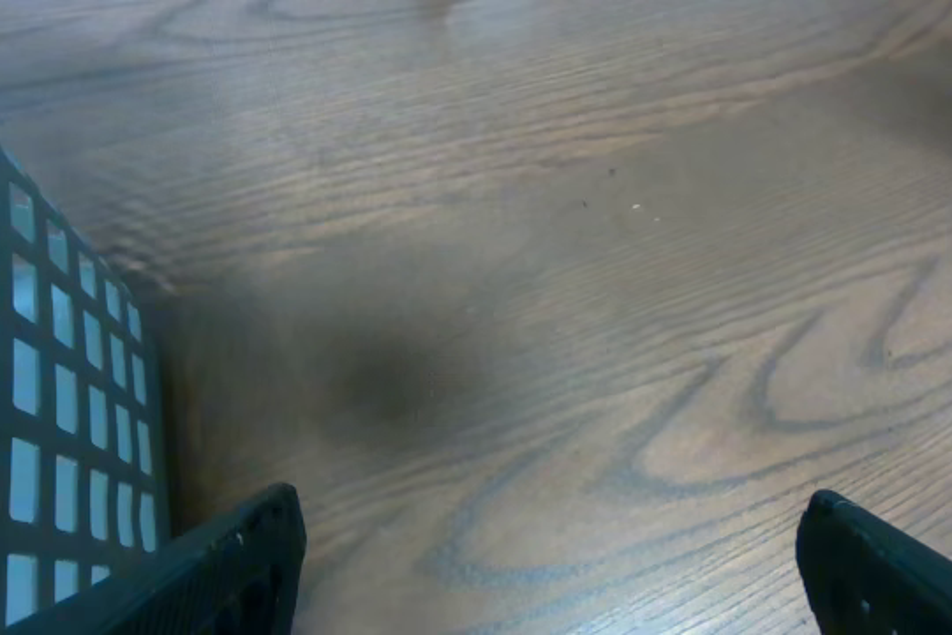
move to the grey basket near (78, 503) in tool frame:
left by 169mm; down by 76mm; forward by 81mm
